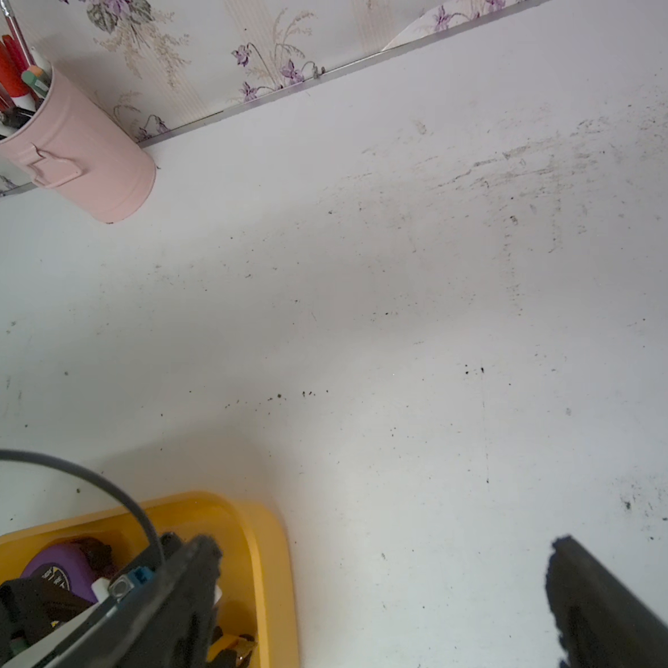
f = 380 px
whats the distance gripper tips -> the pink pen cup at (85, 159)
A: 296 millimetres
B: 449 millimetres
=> B
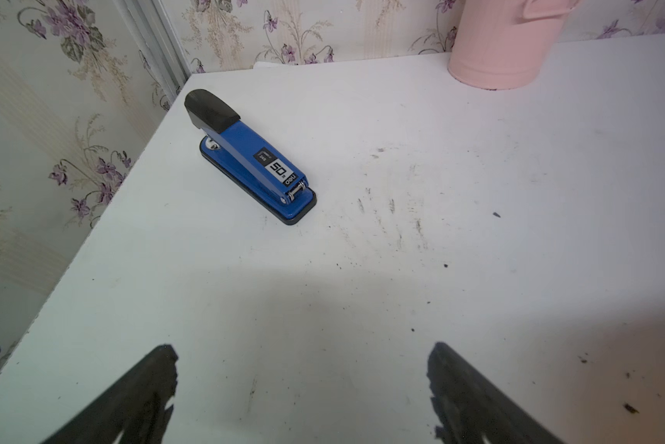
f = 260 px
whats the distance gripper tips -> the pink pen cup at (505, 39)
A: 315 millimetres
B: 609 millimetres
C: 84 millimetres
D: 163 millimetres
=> A
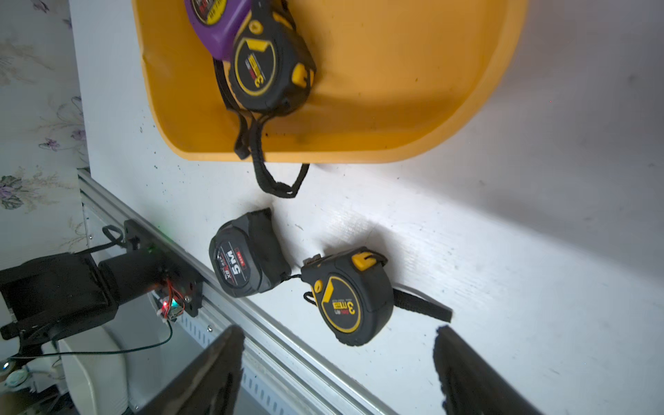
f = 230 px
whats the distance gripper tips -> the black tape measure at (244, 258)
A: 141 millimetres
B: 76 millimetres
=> A
